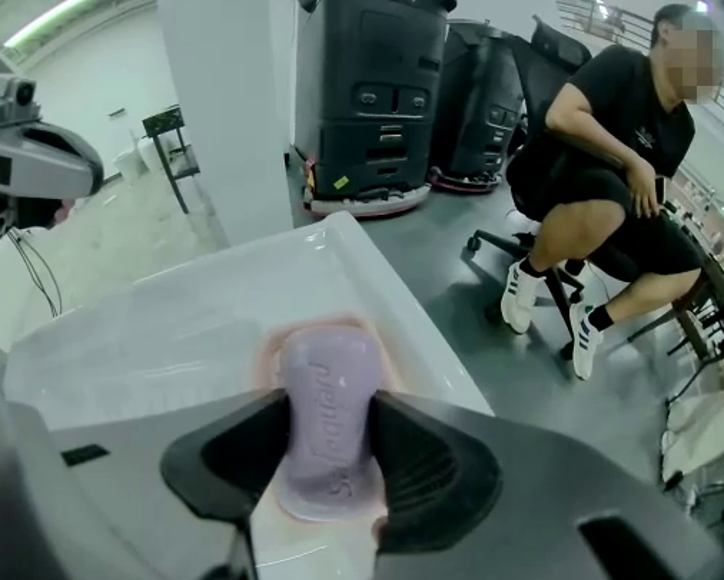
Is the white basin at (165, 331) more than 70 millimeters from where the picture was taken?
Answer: Yes.
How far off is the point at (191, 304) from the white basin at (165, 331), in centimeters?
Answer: Roughly 3.7 centimeters.
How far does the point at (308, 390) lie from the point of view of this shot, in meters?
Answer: Roughly 0.090 meters.
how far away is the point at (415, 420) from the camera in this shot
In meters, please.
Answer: Roughly 0.070 meters.
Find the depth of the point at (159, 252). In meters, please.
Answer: Roughly 1.141 meters.
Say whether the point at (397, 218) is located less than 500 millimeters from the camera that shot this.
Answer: No.
